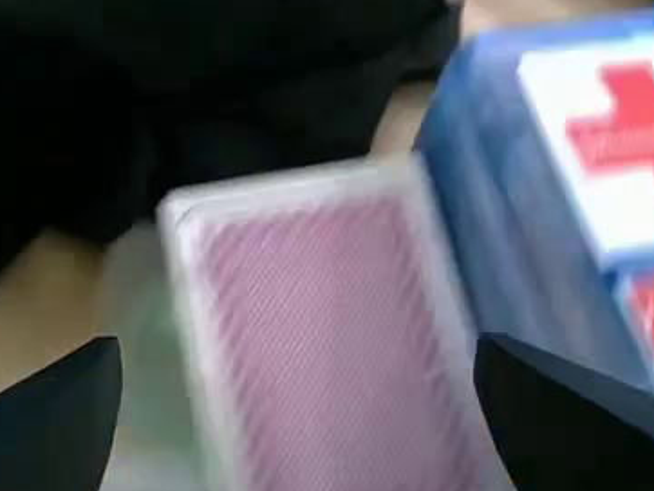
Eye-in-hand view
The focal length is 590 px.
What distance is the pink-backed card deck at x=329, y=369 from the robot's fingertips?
2.0 cm.
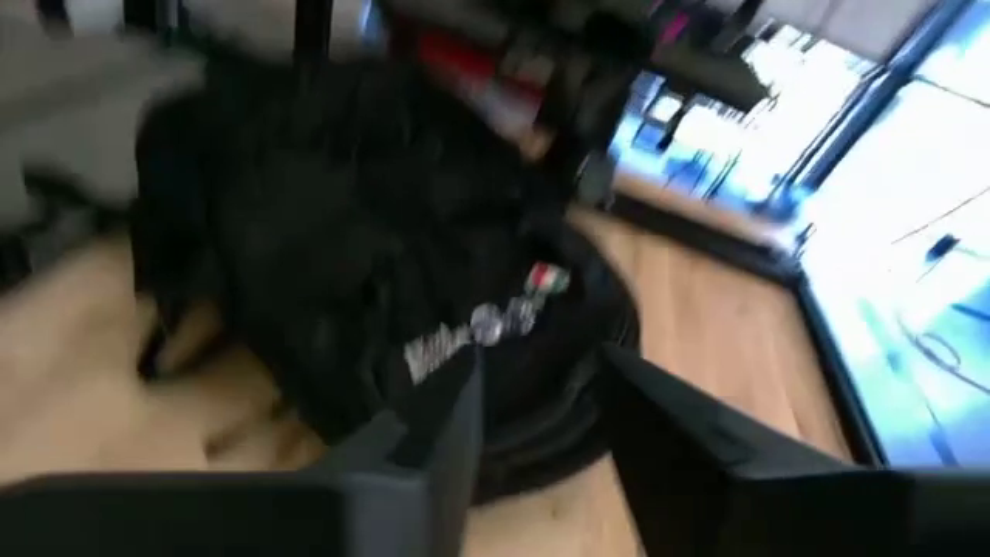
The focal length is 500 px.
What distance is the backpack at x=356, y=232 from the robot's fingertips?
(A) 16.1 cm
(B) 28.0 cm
B
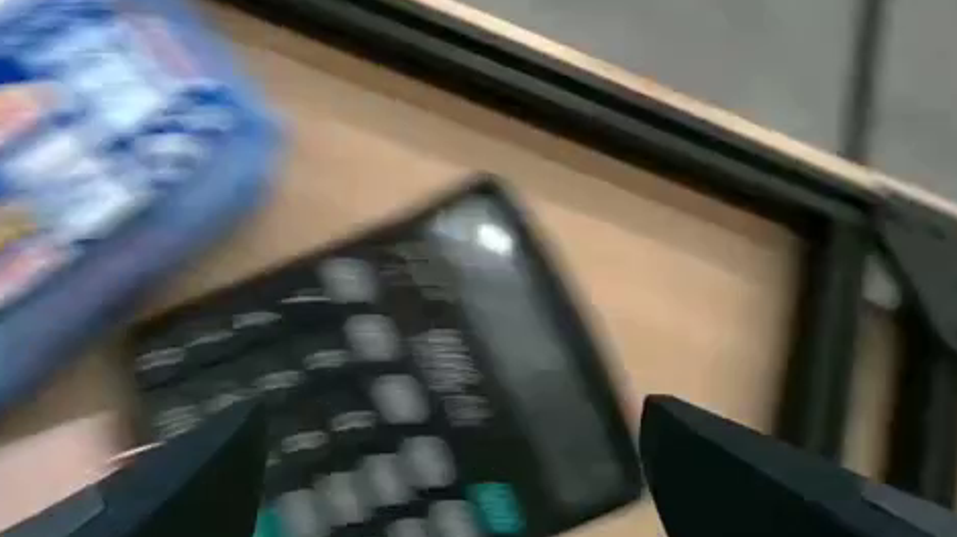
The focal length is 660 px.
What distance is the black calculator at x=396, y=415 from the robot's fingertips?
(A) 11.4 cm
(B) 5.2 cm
A
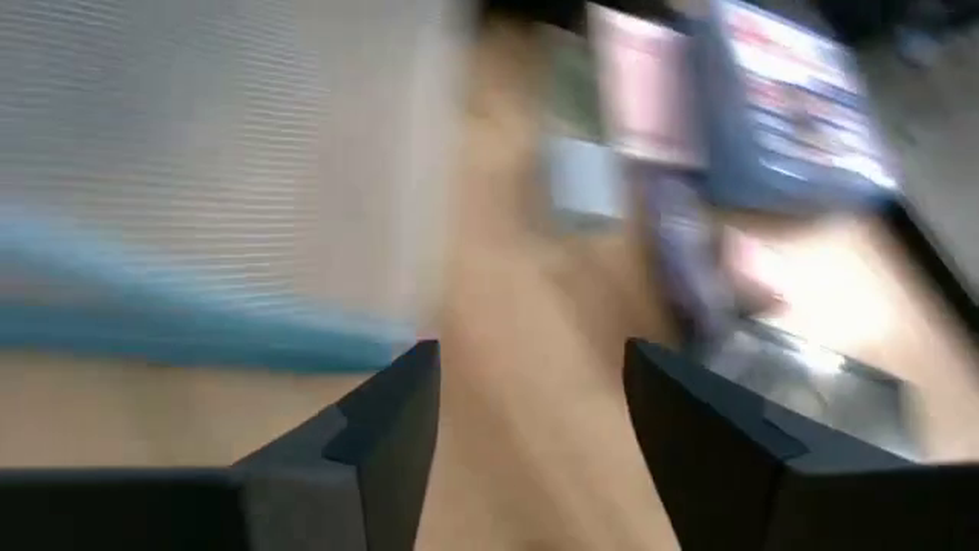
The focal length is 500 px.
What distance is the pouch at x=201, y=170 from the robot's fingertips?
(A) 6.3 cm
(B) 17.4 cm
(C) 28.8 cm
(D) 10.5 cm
B
